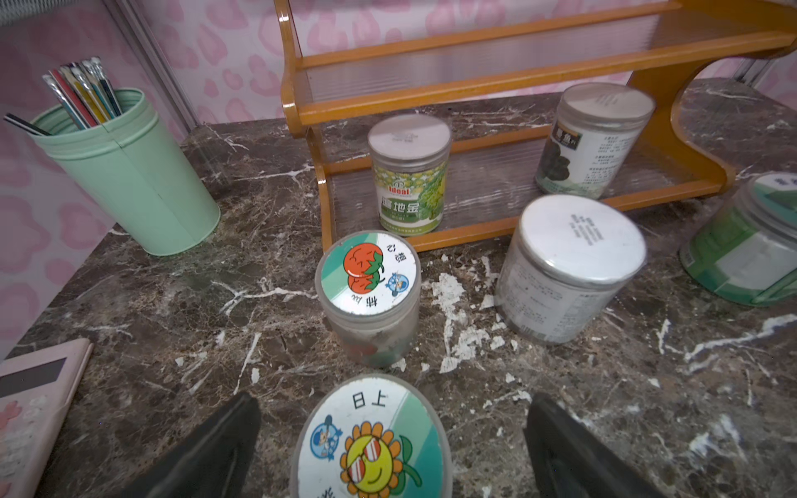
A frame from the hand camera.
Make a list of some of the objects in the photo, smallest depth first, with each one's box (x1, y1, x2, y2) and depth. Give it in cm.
1. sunflower lid can: [290, 374, 453, 498], 14.4 cm
2. white lidded can: [495, 195, 646, 344], 19.5 cm
3. sunflower lid can: [315, 231, 421, 368], 20.7 cm
4. green labeled can: [368, 114, 452, 236], 25.7 cm
5. pen: [42, 73, 89, 129], 27.8 cm
6. white lidded can: [536, 83, 655, 199], 27.8 cm
7. mint green bucket: [32, 88, 220, 256], 28.3 cm
8. wooden shelf rack: [274, 0, 797, 251], 30.0 cm

